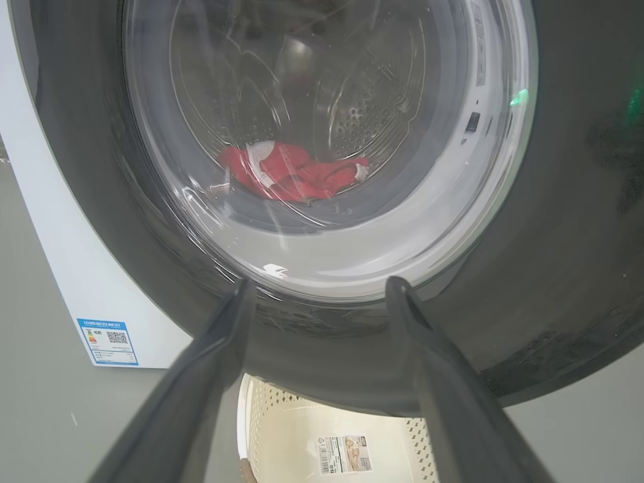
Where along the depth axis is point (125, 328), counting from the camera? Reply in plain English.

About 48.8 cm.

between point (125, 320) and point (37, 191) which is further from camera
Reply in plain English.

My answer is point (125, 320).

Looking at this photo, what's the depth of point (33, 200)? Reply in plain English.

About 34.7 cm.

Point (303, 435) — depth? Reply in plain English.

I'd say 51.2 cm.

